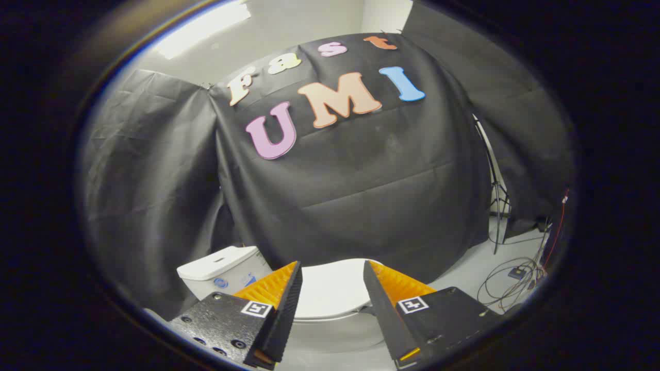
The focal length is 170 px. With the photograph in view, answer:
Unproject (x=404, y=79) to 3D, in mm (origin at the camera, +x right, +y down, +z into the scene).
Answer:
(379, -687, 642)

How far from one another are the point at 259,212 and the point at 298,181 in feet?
0.97

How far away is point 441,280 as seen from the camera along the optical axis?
50.7 cm

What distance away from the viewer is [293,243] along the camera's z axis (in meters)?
0.76

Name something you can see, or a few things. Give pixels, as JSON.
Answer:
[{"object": "thin stand", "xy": [497, 188]}]

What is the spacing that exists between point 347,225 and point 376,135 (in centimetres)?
47.5

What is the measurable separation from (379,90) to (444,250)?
957mm

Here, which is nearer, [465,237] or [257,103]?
[465,237]

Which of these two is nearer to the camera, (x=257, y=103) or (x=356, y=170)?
(x=356, y=170)

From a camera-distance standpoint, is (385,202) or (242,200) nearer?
(385,202)

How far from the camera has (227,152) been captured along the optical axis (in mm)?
862

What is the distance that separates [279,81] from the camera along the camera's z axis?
0.80 meters

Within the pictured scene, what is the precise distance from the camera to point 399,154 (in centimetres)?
66.2

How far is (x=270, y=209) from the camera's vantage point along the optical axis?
0.79 m

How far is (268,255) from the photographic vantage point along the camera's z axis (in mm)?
796

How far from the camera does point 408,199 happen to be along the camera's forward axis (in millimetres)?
654

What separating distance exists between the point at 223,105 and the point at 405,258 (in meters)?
1.68

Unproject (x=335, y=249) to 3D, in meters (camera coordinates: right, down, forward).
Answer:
(0.003, 0.320, 0.719)
